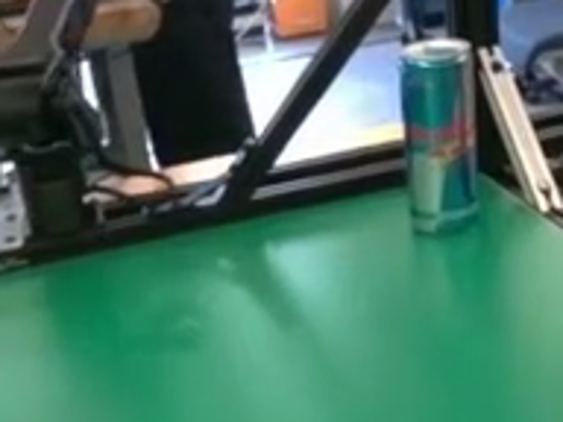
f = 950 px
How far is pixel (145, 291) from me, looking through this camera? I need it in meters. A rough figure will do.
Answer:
I'd estimate 0.70 meters.
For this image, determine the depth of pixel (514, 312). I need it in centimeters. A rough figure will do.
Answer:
Looks like 60 centimeters.
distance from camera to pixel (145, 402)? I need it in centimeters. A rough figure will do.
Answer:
Depth: 55 centimeters.
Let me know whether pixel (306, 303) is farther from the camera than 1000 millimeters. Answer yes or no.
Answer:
No.
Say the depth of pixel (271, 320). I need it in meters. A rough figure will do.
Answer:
Maybe 0.63 meters.
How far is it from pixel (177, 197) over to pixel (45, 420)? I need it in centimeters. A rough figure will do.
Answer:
~29 centimeters
